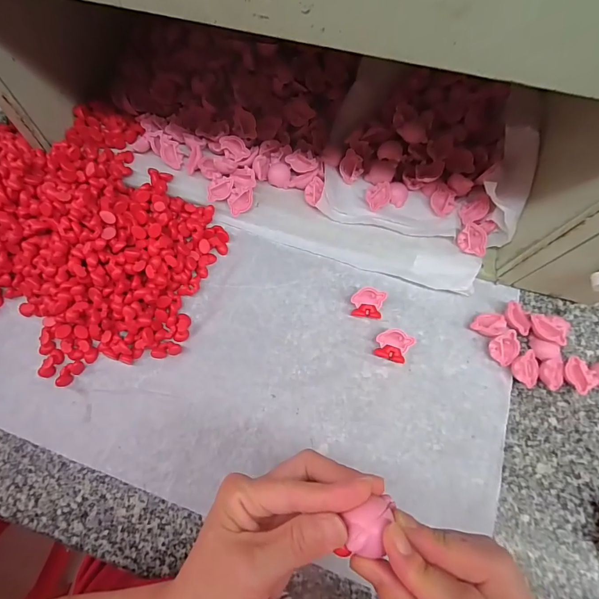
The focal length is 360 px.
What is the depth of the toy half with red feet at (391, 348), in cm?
37.9
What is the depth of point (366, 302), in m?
0.388
